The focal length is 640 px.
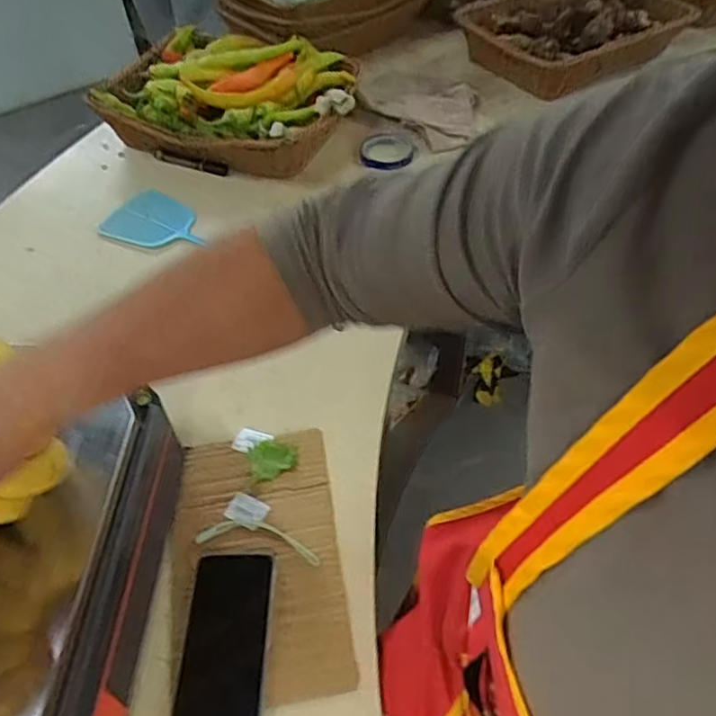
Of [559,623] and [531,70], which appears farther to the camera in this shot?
[531,70]

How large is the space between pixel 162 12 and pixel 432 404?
1641 mm

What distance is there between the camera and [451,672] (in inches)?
20.70

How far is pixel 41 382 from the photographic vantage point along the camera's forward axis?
36.8 cm

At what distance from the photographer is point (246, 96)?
39.49 inches

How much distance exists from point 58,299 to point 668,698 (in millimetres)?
881

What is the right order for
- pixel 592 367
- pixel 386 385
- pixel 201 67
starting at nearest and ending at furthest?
pixel 592 367 → pixel 386 385 → pixel 201 67

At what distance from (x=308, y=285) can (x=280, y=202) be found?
664mm

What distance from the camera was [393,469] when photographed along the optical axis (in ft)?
5.378

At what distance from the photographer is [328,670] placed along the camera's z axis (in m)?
0.557

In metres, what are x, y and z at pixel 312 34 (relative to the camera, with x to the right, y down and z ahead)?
(-0.085, -0.605, 1.187)

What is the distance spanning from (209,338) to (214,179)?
710mm

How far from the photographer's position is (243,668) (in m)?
0.779

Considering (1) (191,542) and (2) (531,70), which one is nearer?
(1) (191,542)

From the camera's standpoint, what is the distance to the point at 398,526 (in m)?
1.544

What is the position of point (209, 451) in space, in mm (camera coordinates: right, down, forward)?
(-163, 102, 702)

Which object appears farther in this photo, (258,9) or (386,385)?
(258,9)

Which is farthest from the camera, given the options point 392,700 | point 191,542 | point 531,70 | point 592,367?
point 531,70

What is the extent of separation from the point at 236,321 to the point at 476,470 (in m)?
1.249

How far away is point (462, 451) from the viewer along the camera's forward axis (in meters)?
1.540

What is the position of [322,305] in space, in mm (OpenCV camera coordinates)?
(-22, -33, 402)

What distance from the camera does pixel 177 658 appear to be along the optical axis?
0.570 metres

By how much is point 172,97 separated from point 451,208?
0.873 m
